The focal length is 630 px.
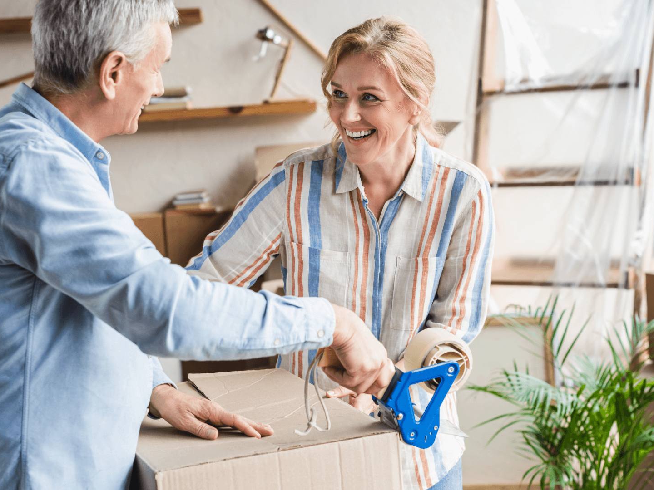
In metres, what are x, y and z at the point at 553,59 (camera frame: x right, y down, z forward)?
(0.94, -0.77, 2.60)

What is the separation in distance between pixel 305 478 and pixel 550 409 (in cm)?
117

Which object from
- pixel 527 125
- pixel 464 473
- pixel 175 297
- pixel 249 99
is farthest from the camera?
pixel 249 99

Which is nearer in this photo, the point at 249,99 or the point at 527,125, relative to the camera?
the point at 527,125

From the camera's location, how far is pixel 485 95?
2672 mm

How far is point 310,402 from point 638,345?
1848mm

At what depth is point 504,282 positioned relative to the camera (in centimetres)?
266

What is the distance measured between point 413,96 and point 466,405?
1479mm

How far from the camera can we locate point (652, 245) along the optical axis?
2.61 m

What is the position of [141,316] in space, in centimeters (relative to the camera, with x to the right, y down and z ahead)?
(-18, 7, 61)

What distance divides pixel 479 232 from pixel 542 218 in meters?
1.65

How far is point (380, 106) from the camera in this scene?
115cm

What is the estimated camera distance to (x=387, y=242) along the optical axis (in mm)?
1182

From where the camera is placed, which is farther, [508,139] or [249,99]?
[249,99]

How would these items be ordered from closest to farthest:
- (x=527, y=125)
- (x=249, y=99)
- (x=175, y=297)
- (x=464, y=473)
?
(x=175, y=297) < (x=464, y=473) < (x=527, y=125) < (x=249, y=99)

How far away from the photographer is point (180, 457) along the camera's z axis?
69 cm

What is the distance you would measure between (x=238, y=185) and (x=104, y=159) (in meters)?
2.53

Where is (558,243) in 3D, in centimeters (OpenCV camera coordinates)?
(97, 0, 260)

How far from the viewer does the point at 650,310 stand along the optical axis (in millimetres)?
2121

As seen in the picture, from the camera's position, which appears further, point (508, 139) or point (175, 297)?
point (508, 139)

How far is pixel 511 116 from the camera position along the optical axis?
267 cm

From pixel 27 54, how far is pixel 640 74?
2.83m

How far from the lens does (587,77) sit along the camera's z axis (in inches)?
101
